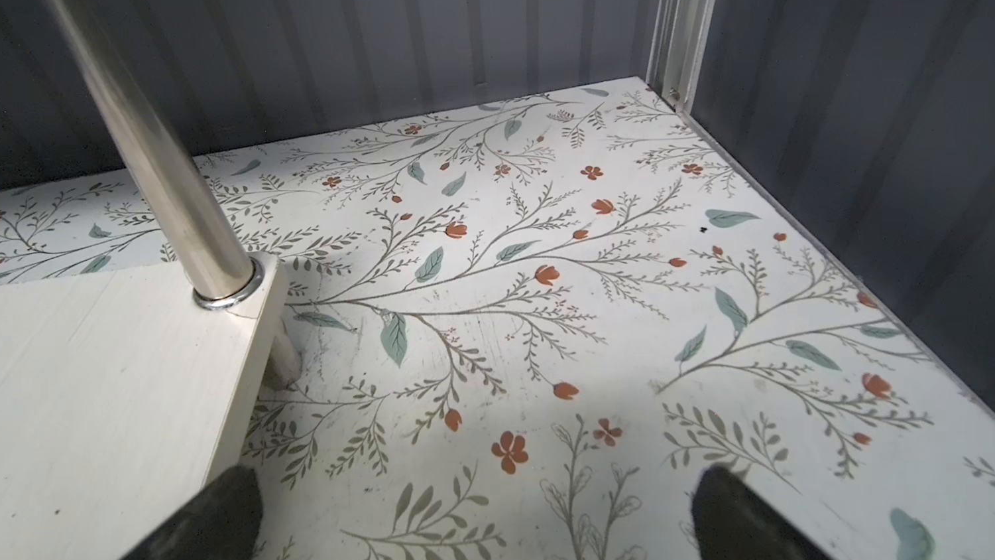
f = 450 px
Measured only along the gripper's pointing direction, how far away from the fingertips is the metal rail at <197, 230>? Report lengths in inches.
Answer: 3.9 in
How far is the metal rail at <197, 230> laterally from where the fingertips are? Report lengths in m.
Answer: 0.108 m left
